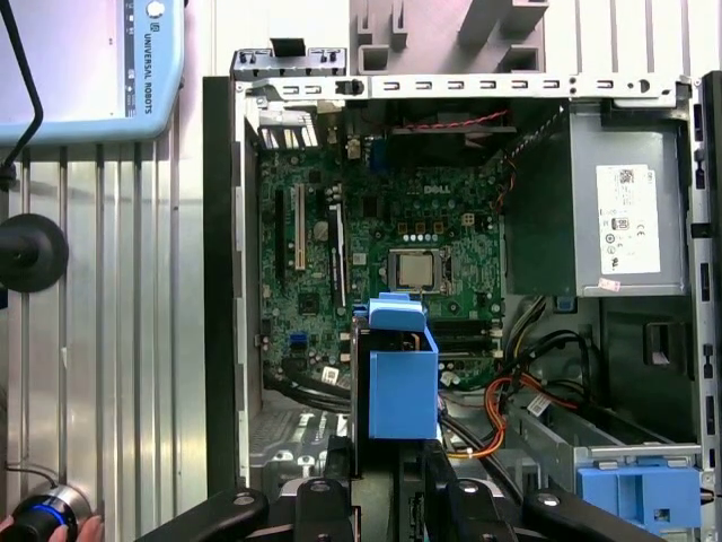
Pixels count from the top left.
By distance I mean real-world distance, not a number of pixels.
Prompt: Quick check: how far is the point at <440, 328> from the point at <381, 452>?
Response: The direct distance between the point at <440, 328> and the point at <381, 452> works out to 0.319 metres.

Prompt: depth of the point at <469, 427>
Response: The distance from the camera to the point at <469, 427> is 0.449 metres.

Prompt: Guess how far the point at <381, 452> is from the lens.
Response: Relative to the camera, the point at <381, 452> sits at a depth of 0.136 metres.

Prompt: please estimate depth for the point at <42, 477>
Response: The point at <42, 477> is at a depth of 0.457 metres.

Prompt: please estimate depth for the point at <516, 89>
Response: The distance between the camera and the point at <516, 89> comes out to 0.303 metres.

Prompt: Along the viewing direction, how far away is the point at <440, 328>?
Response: From where the picture was taken, the point at <440, 328> is about 0.446 metres away.

